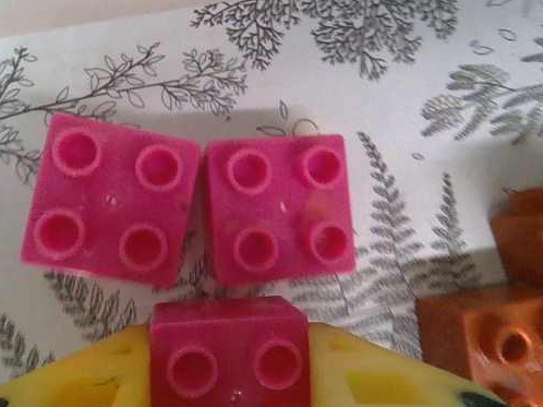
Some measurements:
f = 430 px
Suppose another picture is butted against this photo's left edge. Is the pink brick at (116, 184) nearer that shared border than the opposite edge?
Yes.
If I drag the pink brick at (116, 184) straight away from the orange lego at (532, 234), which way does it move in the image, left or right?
Left.
